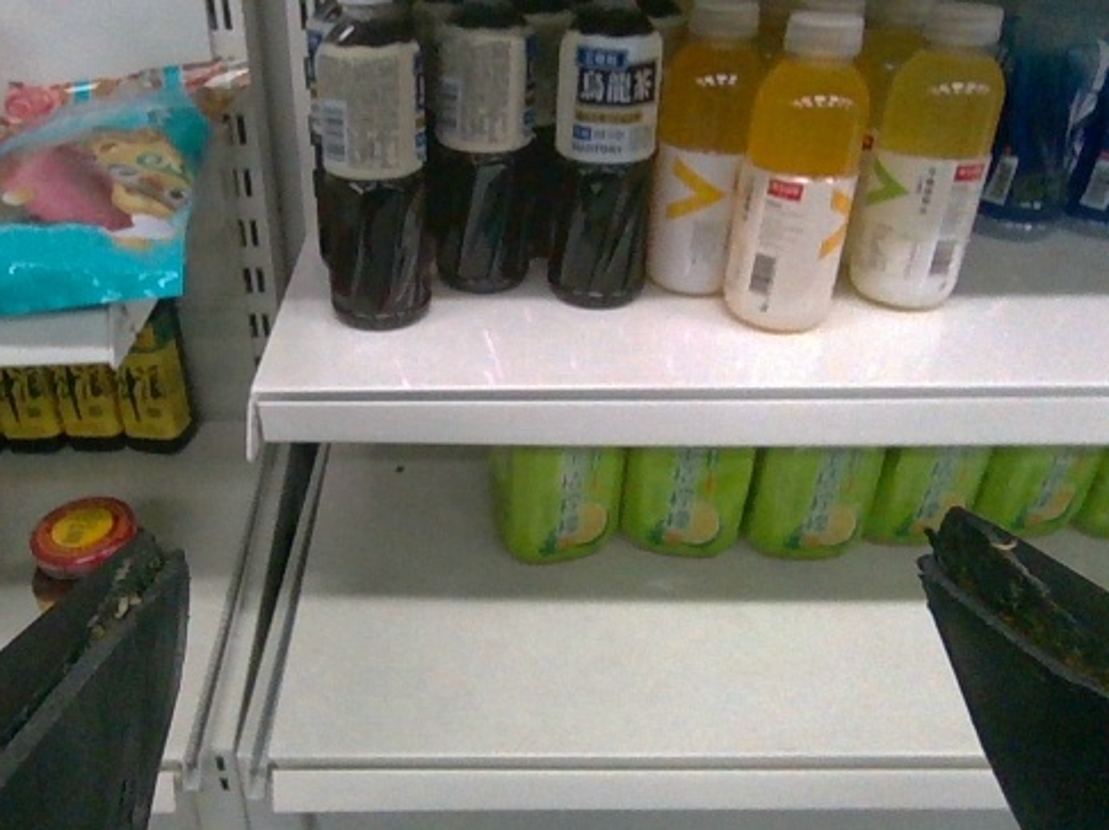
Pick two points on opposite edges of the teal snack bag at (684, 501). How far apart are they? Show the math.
Real size ≈ 9.7 cm
Opposite edges: (621, 501), (745, 501)
Size in the image = 745 − 621 = 124 px
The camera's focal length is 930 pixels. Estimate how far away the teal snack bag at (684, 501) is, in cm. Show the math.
Depth = focal length × real size / size in the image = 930 × 9.7 / 124 = 72.8 cm
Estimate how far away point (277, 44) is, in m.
0.775
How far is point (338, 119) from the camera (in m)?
0.517
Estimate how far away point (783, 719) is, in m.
0.634
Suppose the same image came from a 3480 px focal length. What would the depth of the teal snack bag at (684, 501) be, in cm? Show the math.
Depth = focal length × real size / size in the image = 3480 × 9.7 / 124 = 272.2 cm
